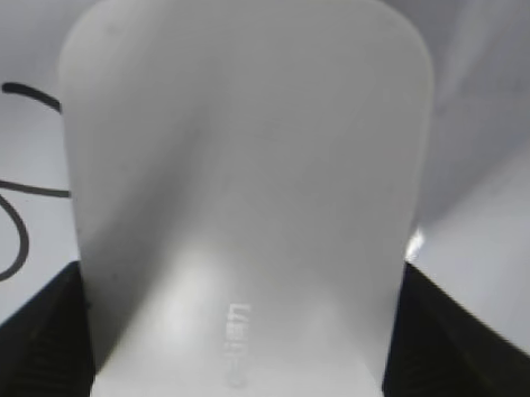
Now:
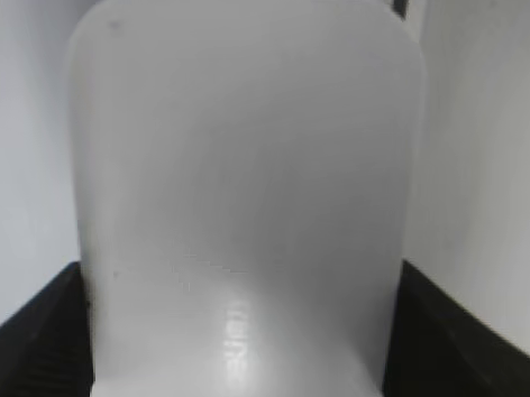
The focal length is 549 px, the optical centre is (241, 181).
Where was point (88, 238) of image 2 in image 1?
moved
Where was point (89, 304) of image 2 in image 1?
on the gripper
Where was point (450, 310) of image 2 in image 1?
on the gripper
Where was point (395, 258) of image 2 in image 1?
moved
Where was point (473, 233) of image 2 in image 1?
out of view
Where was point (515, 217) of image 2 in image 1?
out of view
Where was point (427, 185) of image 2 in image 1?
out of view
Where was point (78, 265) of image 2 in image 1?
on the gripper
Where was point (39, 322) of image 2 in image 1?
on the gripper
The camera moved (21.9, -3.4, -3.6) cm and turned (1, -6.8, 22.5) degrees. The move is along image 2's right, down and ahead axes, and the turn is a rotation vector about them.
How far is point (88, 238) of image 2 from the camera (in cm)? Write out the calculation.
Match in image 1: it moved, so can't triangulate
Estimated depth ≈ 10.5 cm
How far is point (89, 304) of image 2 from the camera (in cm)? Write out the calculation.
Match in image 1: it moves with the camera, so can't triangulate
Estimated depth ≈ 10.7 cm
